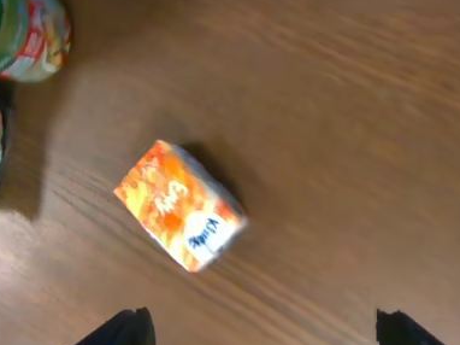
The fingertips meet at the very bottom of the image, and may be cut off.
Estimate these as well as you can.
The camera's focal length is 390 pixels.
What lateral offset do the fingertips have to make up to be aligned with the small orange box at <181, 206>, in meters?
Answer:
left: 0.048
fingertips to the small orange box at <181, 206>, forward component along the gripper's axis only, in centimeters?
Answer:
14.4
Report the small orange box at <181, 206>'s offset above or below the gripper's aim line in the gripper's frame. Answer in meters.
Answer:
down: 0.039
